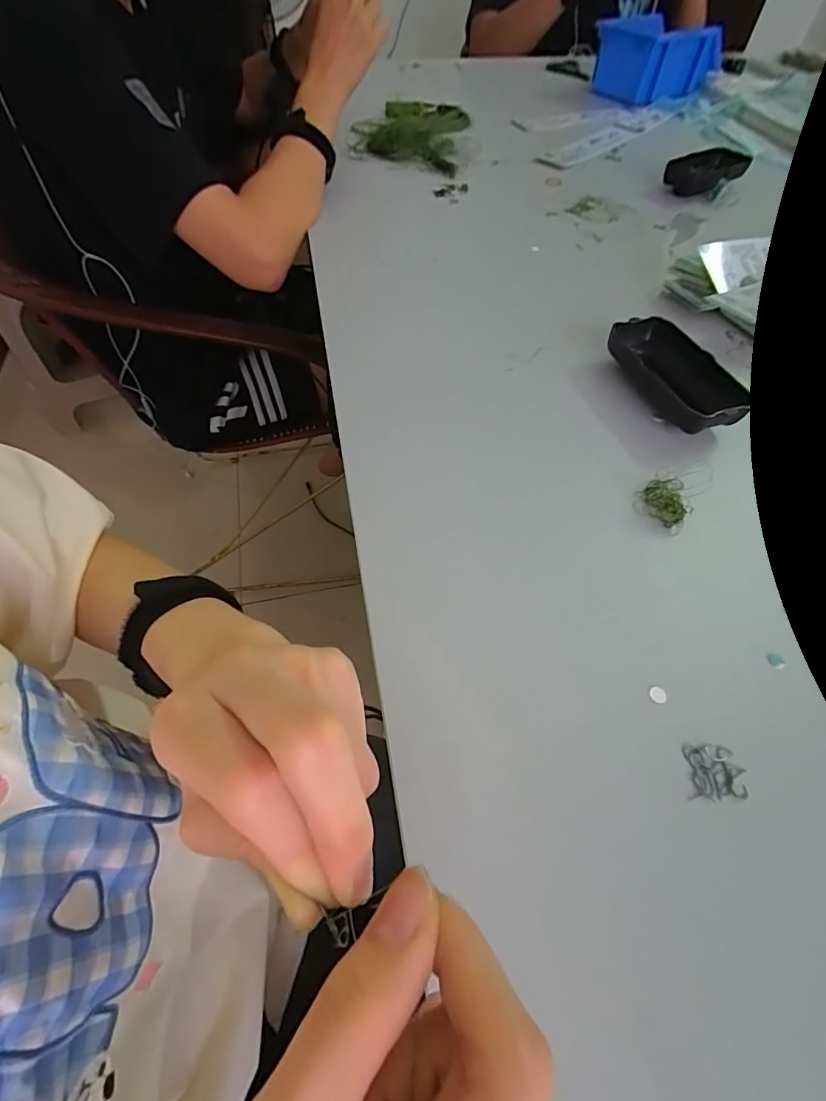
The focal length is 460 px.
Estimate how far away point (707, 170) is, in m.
0.535
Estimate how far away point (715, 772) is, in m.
0.203
